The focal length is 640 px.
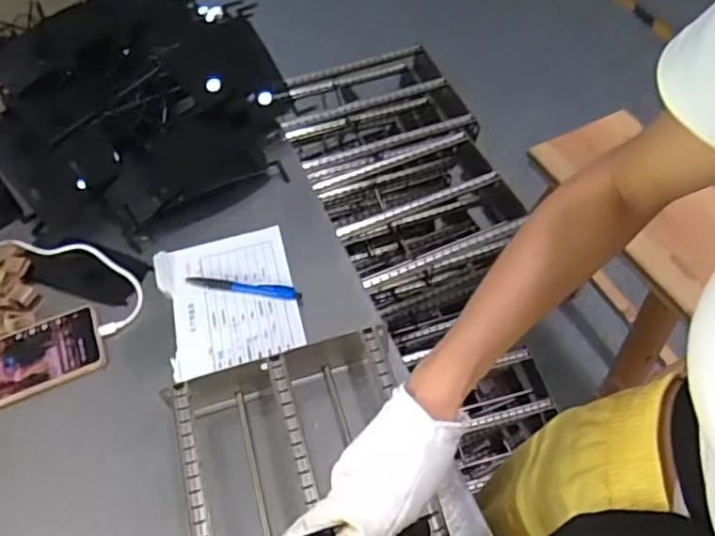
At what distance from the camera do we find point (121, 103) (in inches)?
30.33

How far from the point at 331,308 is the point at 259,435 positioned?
0.487ft

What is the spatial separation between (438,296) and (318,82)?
39.2 centimetres

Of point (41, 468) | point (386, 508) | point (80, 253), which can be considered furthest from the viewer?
point (80, 253)

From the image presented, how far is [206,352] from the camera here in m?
0.639

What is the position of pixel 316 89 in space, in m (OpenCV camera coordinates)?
(-0.067, -0.290, 1.041)

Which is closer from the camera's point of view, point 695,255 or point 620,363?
point 695,255

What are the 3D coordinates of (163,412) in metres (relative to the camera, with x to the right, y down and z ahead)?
(-0.185, 0.138, 0.611)

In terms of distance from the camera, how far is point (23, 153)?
0.813 metres

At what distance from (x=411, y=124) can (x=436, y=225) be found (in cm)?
24.9

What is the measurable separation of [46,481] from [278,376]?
24.1cm

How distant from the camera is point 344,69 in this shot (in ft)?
3.330

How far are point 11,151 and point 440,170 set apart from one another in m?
0.601

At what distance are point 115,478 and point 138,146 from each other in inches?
15.45

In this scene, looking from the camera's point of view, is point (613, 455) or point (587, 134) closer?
point (613, 455)

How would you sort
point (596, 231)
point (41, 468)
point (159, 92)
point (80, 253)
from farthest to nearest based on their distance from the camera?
point (159, 92) → point (80, 253) → point (41, 468) → point (596, 231)

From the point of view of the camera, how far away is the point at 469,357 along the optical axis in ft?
1.370

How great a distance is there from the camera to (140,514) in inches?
22.79

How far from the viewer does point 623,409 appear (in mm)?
446

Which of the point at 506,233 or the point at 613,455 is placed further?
the point at 506,233

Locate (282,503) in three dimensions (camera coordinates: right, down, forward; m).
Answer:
(-0.068, 0.214, 0.582)

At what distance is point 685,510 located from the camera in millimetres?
365

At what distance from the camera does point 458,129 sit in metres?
0.926
